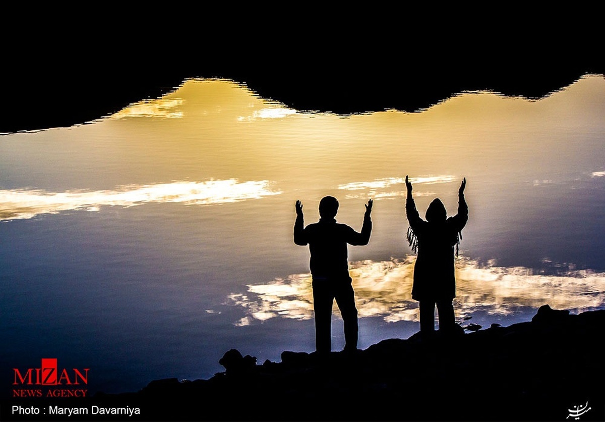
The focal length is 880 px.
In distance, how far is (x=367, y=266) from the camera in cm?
1919

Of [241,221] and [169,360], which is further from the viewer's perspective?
[241,221]

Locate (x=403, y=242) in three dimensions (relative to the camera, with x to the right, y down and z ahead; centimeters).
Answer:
(238, 75, 2081)

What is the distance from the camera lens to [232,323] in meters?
16.4

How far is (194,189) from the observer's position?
27.3 m

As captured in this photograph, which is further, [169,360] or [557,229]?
[557,229]

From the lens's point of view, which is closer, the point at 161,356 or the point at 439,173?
the point at 161,356

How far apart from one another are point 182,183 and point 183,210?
3.57 metres

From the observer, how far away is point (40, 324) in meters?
16.8

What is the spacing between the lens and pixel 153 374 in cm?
1451

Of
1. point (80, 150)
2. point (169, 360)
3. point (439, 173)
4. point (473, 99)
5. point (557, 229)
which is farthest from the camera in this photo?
point (473, 99)

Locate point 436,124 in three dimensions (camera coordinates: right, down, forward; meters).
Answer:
(6.15, -3.95, 40.31)

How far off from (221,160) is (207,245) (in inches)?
434

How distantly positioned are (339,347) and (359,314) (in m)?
1.57

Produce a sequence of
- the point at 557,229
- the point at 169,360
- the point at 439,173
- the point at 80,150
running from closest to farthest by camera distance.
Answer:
the point at 169,360, the point at 557,229, the point at 439,173, the point at 80,150

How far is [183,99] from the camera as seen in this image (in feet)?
162

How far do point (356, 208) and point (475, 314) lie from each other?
803 cm

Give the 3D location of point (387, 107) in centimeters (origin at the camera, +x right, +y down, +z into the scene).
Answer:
(458, -556, 4738)

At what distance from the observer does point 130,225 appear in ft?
76.2

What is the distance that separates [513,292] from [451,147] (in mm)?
17008

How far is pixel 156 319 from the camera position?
55.1 feet

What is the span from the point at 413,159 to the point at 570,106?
642 inches

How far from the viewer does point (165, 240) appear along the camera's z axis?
71.5 feet
